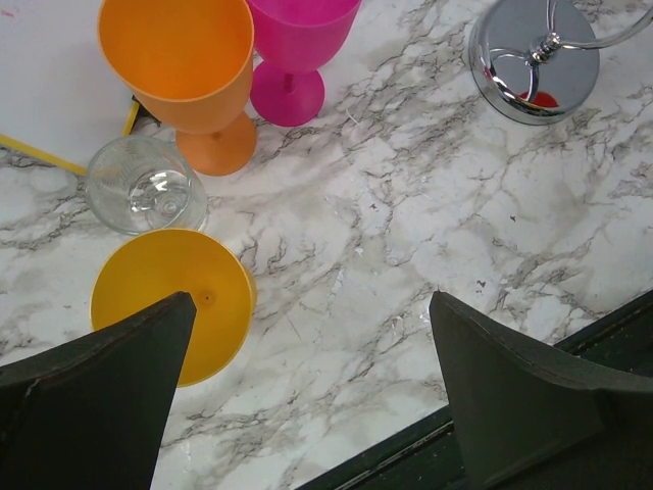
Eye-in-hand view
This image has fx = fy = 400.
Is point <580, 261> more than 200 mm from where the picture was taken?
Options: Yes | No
Yes
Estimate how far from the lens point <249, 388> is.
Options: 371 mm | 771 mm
371 mm
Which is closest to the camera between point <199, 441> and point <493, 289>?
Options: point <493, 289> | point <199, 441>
point <199, 441>
